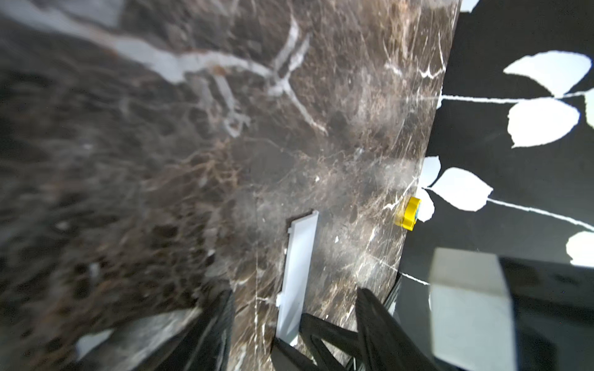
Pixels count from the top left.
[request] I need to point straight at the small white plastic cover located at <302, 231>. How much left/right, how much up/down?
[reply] Right: 7 millimeters, up: 3 millimeters
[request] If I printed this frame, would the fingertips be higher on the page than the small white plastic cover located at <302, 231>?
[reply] No
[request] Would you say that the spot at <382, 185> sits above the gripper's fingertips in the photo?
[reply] Yes
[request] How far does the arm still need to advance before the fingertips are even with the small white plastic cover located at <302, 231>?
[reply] 40 millimeters
